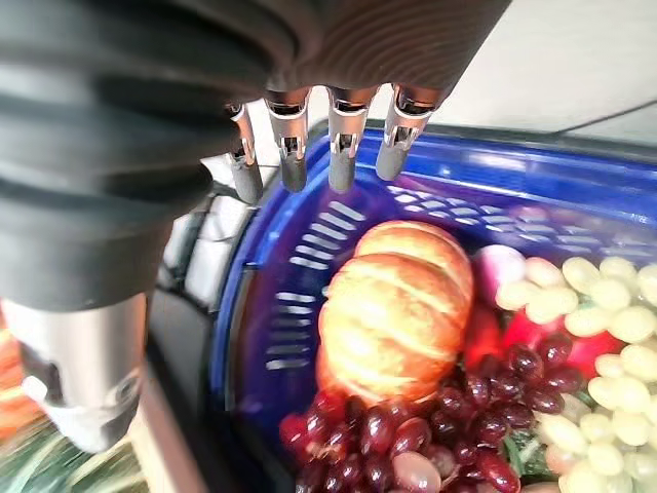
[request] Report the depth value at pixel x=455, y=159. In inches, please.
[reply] Looks like 9.1 inches.
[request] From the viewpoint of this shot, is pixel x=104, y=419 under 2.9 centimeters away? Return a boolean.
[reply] False
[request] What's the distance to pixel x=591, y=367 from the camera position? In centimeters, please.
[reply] Maybe 24.6 centimeters.
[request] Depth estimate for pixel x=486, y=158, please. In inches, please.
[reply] Maybe 8.5 inches.
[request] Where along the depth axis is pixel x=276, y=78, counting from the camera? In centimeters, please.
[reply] I'd say 7.3 centimeters.
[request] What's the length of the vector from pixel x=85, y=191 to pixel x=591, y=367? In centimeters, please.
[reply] About 32.9 centimeters, straight-line.
